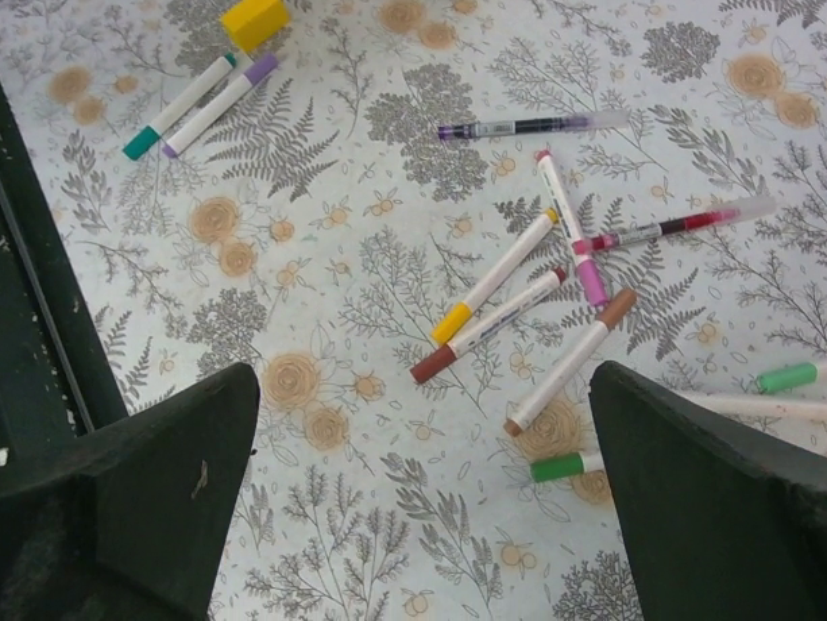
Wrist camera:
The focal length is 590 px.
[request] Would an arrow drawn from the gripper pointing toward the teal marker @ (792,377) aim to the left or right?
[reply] right
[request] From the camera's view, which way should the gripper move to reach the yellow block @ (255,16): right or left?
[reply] left
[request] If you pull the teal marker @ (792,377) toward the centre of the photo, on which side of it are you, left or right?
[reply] left
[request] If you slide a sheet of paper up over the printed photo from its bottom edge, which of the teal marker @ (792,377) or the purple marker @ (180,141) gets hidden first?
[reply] the teal marker
